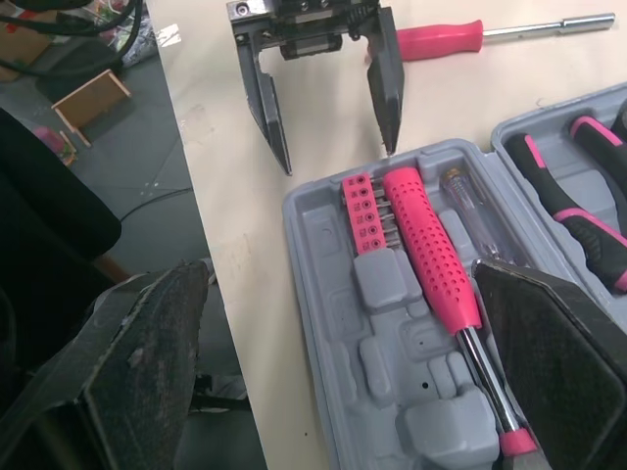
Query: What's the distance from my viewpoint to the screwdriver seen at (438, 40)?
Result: 12.1 in
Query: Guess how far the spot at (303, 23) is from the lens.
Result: 8.3 in
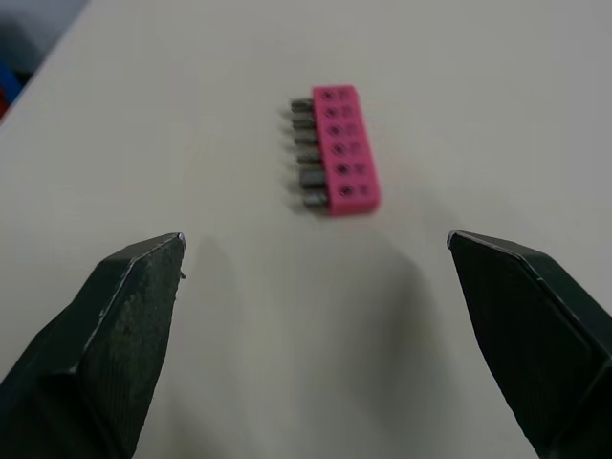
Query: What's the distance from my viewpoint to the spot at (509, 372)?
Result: 2.9 in
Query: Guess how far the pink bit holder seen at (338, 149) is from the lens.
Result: 5.2 in
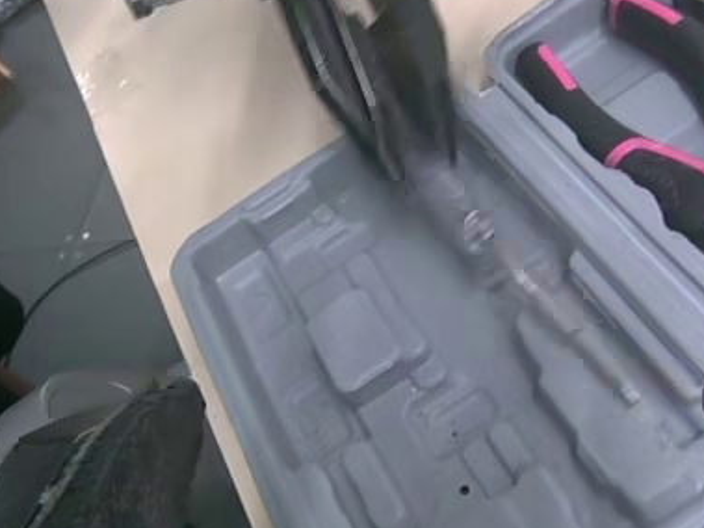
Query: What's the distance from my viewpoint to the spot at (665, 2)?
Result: 10.6 in
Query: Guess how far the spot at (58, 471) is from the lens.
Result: 2.6 in
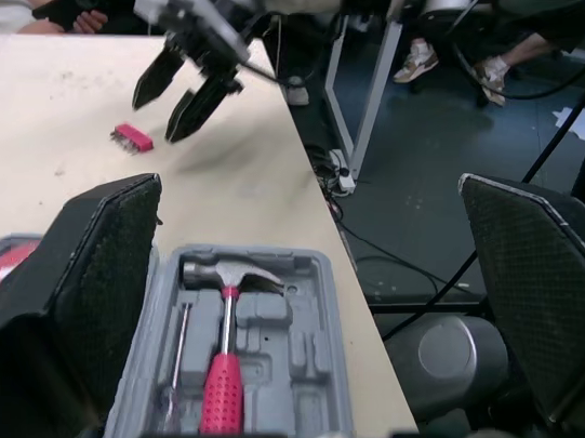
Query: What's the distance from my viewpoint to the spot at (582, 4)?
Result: 11.9 in
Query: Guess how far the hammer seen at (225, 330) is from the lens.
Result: 11.0 in
